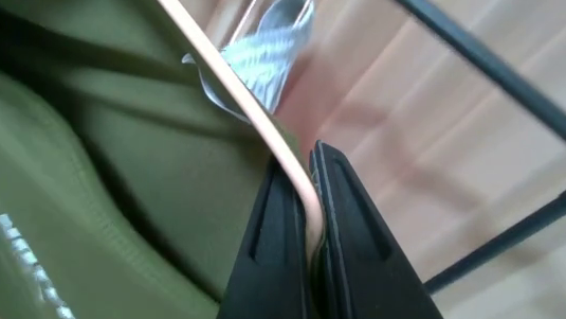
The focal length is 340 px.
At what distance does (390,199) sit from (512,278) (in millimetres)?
247

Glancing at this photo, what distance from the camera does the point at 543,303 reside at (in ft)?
1.96

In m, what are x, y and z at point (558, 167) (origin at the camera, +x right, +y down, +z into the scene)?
(0.398, 0.012, 0.496)

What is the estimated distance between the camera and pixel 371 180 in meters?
0.71

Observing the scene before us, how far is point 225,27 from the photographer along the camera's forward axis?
75.2 cm

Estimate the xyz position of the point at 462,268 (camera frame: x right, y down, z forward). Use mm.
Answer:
(221, 134, 418)

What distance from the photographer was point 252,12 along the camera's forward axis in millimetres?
710

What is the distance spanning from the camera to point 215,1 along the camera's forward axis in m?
0.74

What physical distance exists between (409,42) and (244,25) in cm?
33.9

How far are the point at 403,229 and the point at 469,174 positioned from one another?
0.18m

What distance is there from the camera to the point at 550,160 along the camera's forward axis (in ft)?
1.64

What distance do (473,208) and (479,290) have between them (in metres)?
0.18

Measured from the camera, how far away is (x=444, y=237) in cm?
63.4

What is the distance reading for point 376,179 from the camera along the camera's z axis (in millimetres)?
703

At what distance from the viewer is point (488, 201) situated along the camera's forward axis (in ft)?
1.86

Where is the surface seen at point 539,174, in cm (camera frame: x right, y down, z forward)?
(38.2, 2.2, 51.1)

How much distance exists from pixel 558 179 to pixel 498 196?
8.1 centimetres
